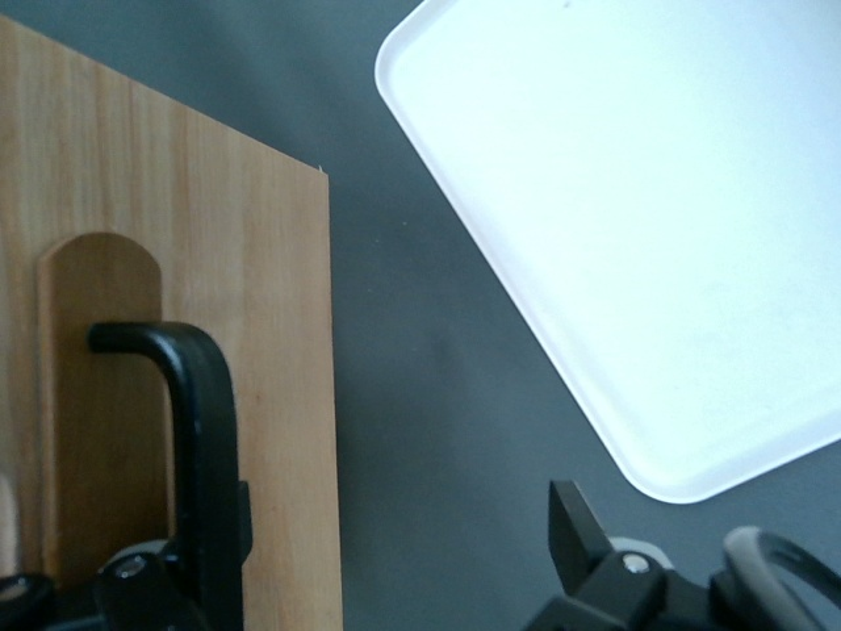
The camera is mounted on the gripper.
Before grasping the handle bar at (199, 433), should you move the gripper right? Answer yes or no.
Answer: No.
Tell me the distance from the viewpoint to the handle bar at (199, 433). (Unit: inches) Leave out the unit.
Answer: 4.3
